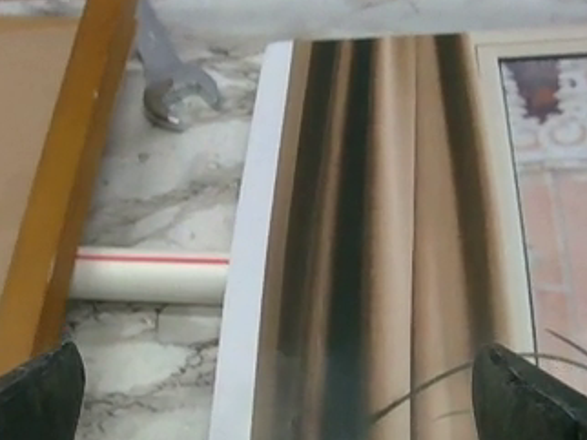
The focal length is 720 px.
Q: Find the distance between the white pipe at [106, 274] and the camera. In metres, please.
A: approx. 0.325 metres
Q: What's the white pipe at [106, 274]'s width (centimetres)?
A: approx. 2.3 centimetres
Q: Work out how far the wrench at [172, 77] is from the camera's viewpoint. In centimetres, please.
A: approx. 42.2 centimetres
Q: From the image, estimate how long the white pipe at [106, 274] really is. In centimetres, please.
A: approx. 7.0 centimetres
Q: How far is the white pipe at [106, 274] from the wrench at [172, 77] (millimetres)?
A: approx. 152 millimetres
